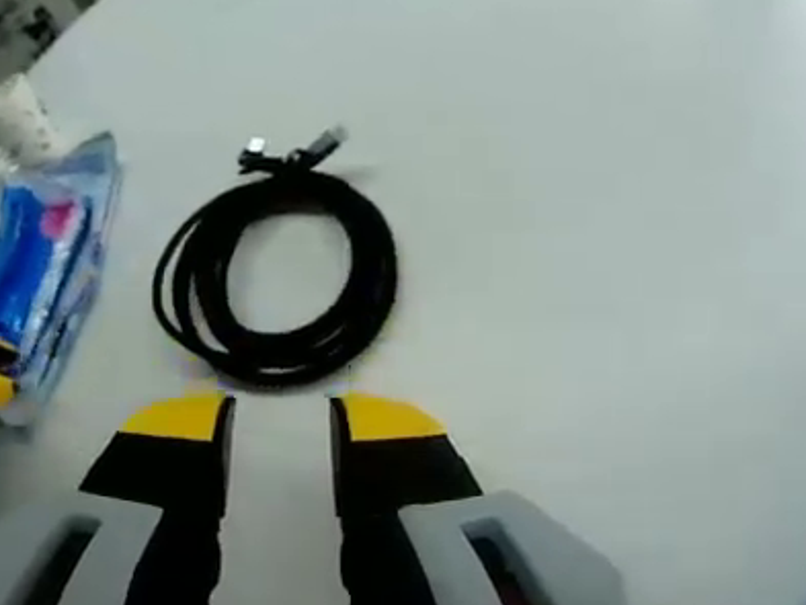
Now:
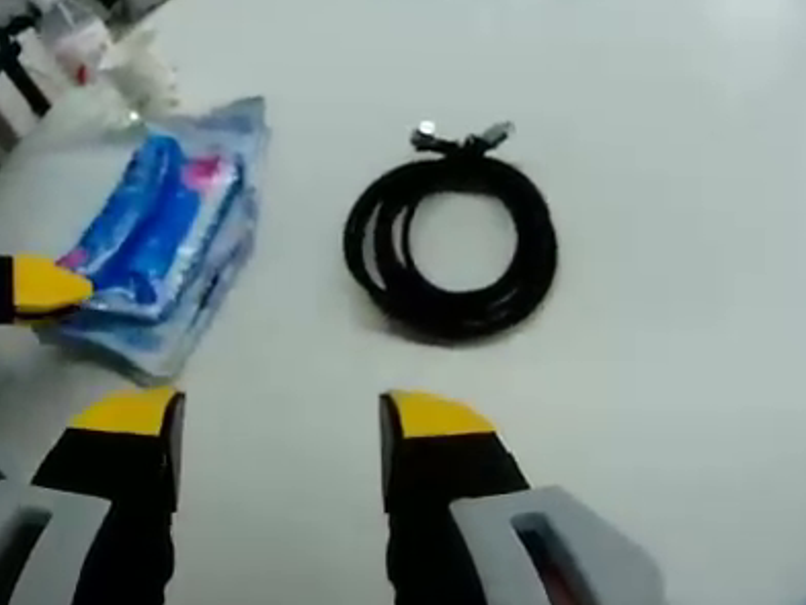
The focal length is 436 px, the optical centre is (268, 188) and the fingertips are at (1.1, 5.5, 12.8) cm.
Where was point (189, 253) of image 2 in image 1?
[42, 304]
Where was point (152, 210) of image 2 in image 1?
[10, 264]
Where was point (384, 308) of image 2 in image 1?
[203, 356]
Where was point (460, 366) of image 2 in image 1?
[291, 408]
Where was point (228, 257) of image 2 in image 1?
[74, 305]
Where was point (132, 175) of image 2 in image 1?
[0, 228]
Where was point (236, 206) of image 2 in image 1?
[84, 251]
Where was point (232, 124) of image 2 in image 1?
[85, 165]
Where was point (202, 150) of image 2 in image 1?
[56, 197]
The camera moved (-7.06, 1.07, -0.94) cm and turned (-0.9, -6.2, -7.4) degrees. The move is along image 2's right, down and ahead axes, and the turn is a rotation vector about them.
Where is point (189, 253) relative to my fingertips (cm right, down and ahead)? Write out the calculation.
Same point in image 1: (42, 304)
Lens distortion: too large to triangulate
Depth by eye ≈ 25.3 cm
Right of the camera = (x − centre x) × depth ÷ focal length = (189 − 268) × 25.3 ÷ 436 = -4.6 cm
Down from the camera = (y − centre y) × depth ÷ focal length = (253 − 188) × 25.3 ÷ 436 = 3.8 cm
From the fingertips = (right, down, depth) − fingertips = (-4.6, 3.8, 25.3) − (1.1, 5.5, 12.8) = (-5.7, -1.7, 12.5) cm
Between the fingers? no
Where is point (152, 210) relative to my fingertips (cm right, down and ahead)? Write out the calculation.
Same point in image 1: (10, 264)
Lens distortion: too large to triangulate
Depth by eye ≈ 27.1 cm
Right of the camera ≈ -7.4 cm
Down from the camera ≈ 1.4 cm
From the fingertips = (right, down, depth) − fingertips = (-7.4, 1.4, 27.1) − (1.1, 5.5, 12.8) = (-8.5, -4.1, 14.3) cm
Between the fingers? no
